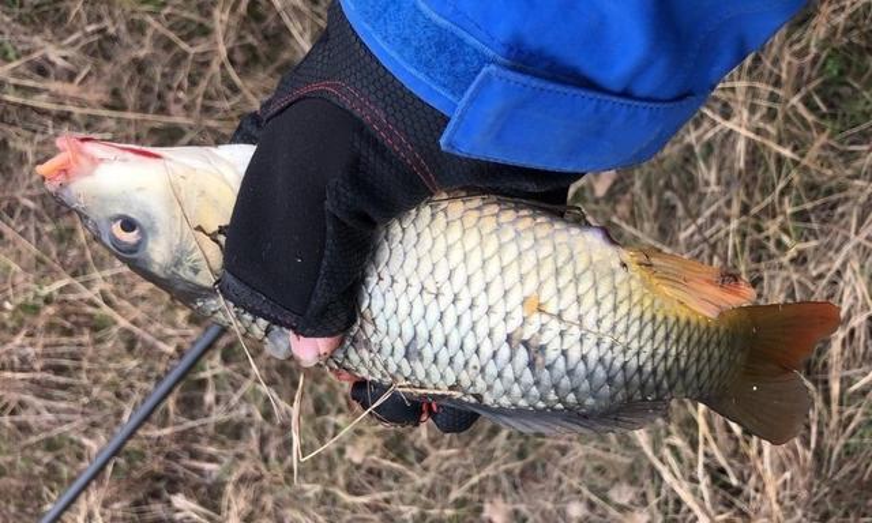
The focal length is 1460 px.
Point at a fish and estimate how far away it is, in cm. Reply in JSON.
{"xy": [478, 300], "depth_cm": 67.2}
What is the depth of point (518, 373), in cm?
67.8
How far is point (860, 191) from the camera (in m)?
0.912
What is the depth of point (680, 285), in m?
0.689
